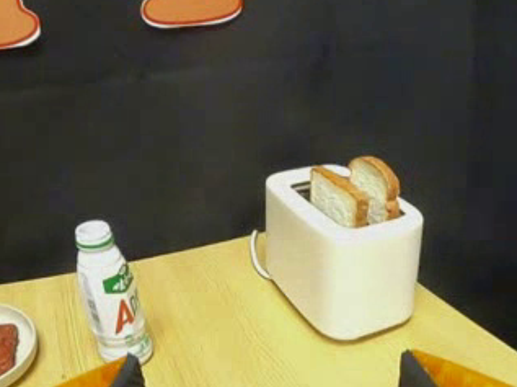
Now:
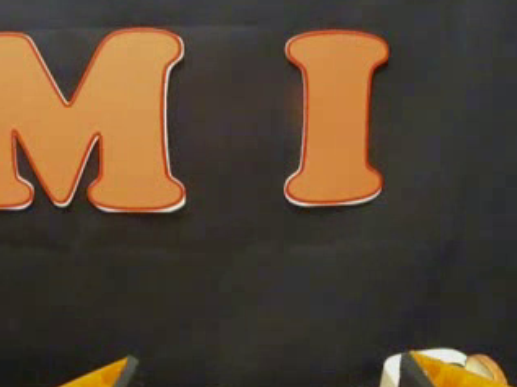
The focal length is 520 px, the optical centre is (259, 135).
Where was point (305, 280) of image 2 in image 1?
[171, 112]
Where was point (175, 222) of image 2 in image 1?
[31, 60]
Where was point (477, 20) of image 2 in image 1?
out of view
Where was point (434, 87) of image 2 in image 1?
out of view
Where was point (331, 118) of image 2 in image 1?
out of view
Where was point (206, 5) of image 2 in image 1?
out of view
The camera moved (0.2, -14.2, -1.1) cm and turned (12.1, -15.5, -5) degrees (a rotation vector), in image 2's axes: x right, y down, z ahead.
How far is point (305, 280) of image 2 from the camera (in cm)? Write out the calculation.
Same point in image 1: (171, 112)
Lens distortion: too large to triangulate
Estimated depth ≈ 84.1 cm
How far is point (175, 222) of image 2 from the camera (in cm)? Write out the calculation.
Same point in image 1: (31, 60)
Lens distortion: too large to triangulate
Estimated depth ≈ 81.3 cm
